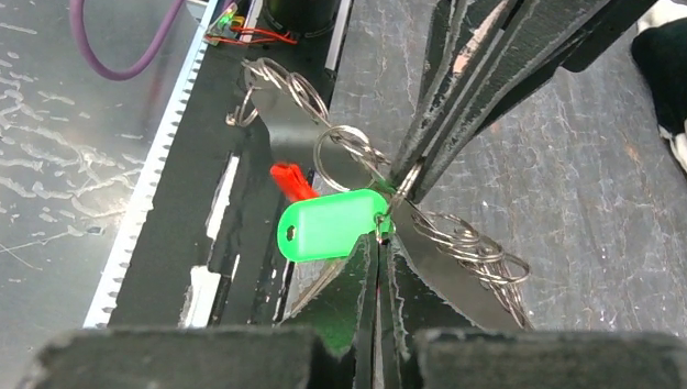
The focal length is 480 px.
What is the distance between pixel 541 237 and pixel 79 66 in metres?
0.428

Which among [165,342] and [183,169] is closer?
[165,342]

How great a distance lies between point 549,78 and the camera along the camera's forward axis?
170 mm

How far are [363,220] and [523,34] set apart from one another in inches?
2.90

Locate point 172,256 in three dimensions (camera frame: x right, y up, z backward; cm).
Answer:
(-12.7, -4.6, -36.6)

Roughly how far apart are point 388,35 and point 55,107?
30.1cm

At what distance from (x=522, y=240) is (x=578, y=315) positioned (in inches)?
3.32

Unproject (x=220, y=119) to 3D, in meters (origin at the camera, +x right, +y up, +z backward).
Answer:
(-0.102, 0.064, -0.409)

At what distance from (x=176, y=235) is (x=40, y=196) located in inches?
3.90

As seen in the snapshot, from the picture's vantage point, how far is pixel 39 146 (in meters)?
0.375

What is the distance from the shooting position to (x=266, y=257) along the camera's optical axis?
1.252 feet

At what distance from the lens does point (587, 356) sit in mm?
32

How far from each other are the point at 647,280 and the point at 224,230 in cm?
40.2

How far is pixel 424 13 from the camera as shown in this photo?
50.1 cm

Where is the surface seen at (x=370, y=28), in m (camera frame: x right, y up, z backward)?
(0.029, 0.170, -0.481)

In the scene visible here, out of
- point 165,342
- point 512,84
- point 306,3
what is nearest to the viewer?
point 165,342

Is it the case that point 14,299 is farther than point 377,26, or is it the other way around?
point 377,26

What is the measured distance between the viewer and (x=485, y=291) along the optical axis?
158mm

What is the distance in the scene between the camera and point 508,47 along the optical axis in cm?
12.4

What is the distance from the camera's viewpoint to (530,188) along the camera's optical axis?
45.2cm

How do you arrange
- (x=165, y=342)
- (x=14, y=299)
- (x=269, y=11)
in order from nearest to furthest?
(x=165, y=342)
(x=14, y=299)
(x=269, y=11)

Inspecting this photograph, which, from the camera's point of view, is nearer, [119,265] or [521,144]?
[119,265]

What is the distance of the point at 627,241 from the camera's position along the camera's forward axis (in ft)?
1.490
